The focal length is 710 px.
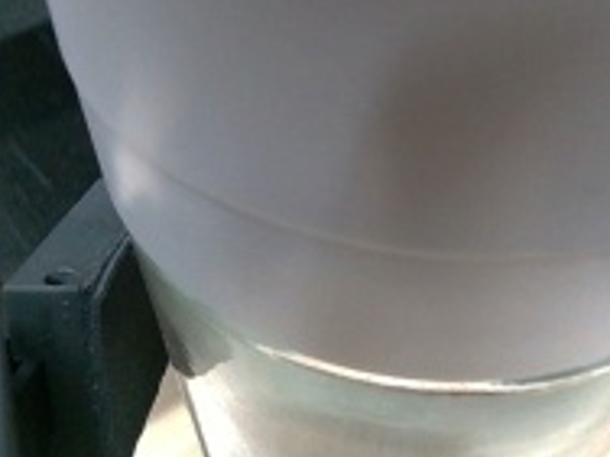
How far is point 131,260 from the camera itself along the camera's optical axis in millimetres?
81

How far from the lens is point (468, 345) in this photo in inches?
2.39

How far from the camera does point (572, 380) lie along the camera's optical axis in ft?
0.221

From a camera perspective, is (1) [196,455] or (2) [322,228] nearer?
(2) [322,228]

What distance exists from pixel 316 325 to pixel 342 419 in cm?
1.5

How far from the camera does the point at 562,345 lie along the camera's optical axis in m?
0.062

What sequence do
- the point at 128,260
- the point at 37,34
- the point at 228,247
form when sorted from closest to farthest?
the point at 228,247 → the point at 128,260 → the point at 37,34

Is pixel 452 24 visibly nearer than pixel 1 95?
Yes

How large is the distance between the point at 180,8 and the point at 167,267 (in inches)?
1.25

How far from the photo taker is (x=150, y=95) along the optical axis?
5.2cm

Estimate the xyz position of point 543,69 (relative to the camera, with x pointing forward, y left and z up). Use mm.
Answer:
(41, -14, 9)

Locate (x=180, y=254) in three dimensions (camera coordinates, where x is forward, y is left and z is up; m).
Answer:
(0.066, 0.011, -0.002)

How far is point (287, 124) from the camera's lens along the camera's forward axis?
47 mm

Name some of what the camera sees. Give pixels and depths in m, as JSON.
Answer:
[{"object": "jar", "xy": [455, 79], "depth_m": 0.042}]

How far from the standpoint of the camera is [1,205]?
0.294 m

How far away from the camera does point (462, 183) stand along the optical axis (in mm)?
47

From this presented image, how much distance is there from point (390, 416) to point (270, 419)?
0.57 inches

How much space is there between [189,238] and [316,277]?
1.2 cm
